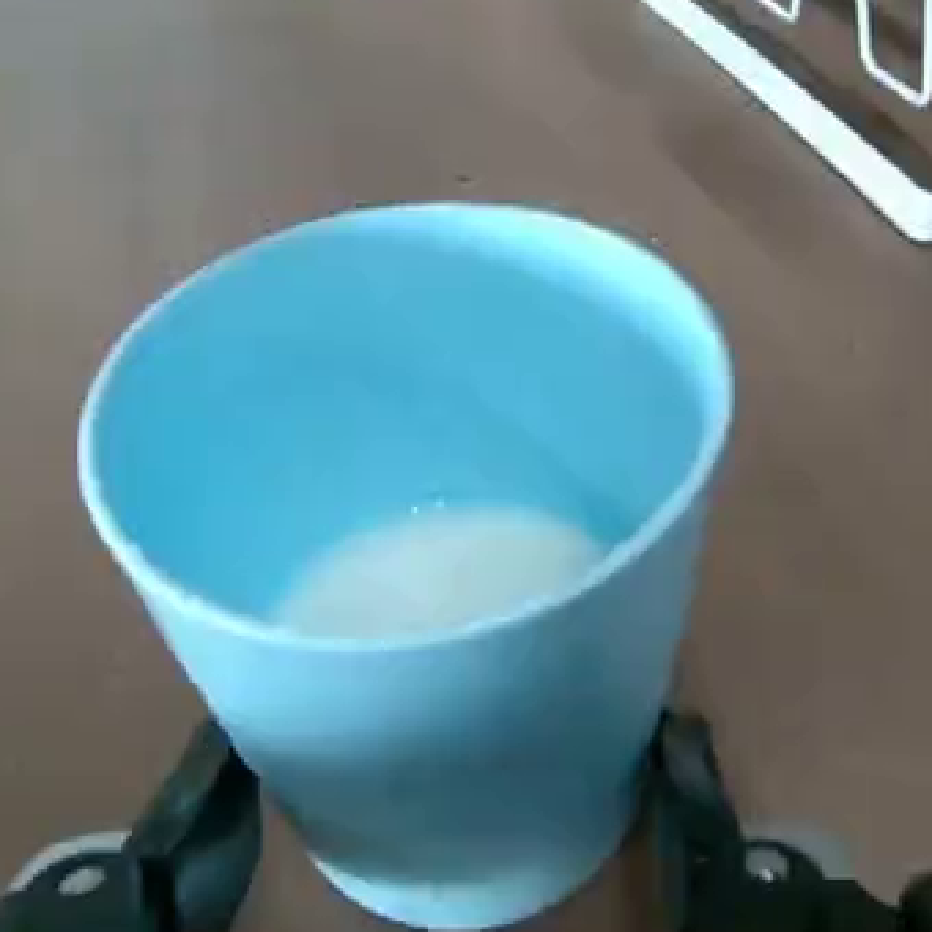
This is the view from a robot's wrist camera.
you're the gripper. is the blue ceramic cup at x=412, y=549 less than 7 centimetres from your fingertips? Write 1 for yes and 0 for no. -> 1
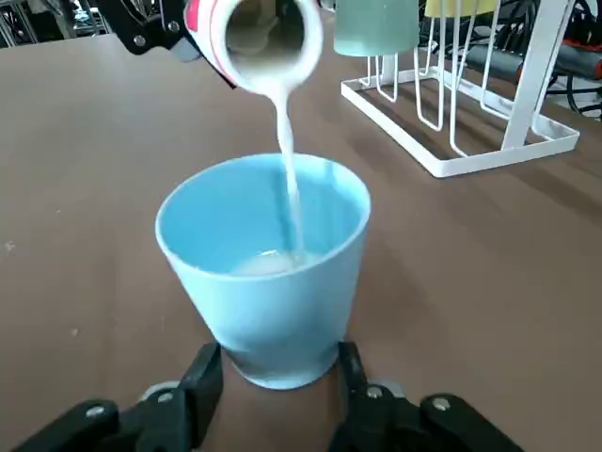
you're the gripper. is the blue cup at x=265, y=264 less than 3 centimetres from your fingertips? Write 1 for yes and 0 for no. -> 0
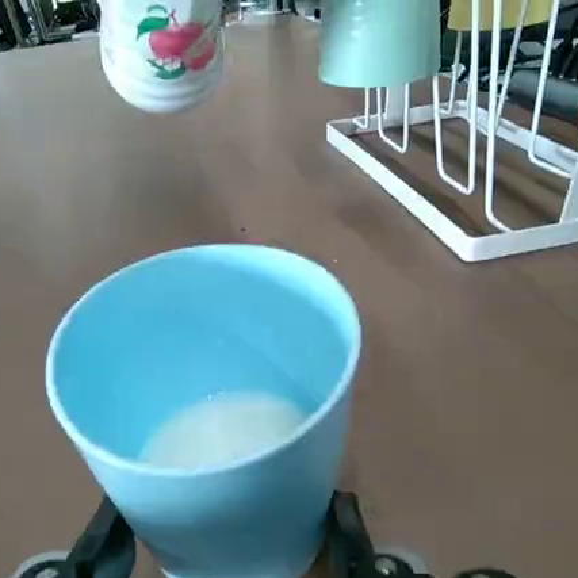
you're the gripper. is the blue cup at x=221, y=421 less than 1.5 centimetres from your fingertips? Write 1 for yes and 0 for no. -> 0
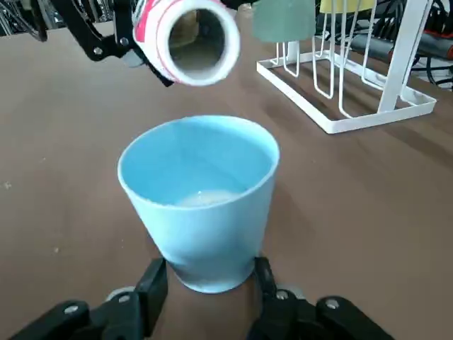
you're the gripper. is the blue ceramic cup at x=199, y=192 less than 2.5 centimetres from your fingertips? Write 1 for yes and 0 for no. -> 0
